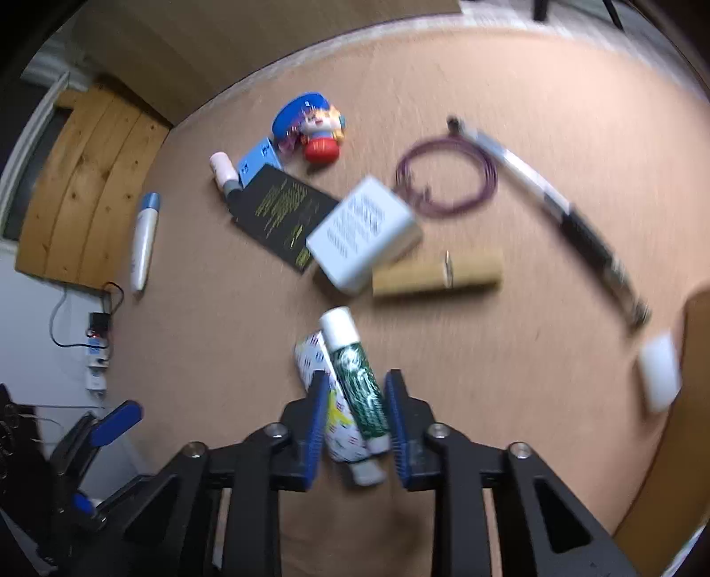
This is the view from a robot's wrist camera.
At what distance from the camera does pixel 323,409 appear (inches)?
3.9 in.

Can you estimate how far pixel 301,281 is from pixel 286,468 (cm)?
11.2 cm.

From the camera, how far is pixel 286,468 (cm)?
6.6 cm.

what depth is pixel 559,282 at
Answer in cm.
9.7 cm.

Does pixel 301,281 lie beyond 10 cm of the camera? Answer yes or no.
Yes.

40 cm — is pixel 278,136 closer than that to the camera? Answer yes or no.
Yes.

